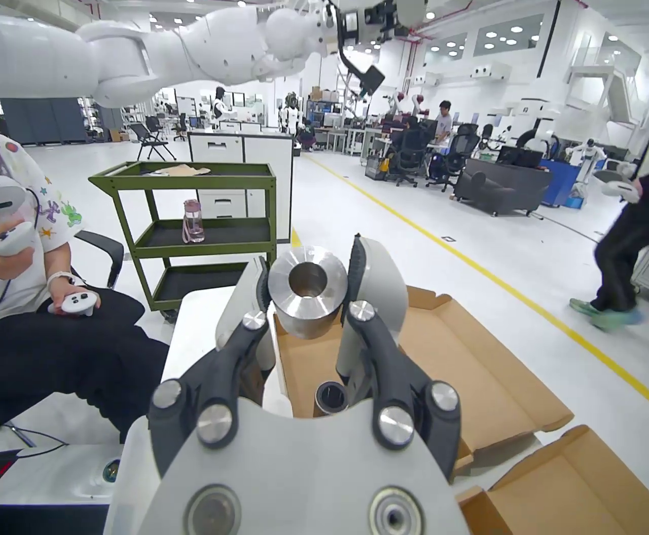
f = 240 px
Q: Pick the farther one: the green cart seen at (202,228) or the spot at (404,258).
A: the spot at (404,258)
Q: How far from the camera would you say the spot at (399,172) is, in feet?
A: ~13.2 ft
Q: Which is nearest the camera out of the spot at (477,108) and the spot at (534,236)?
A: the spot at (534,236)
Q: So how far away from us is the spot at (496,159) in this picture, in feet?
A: ~9.9 ft
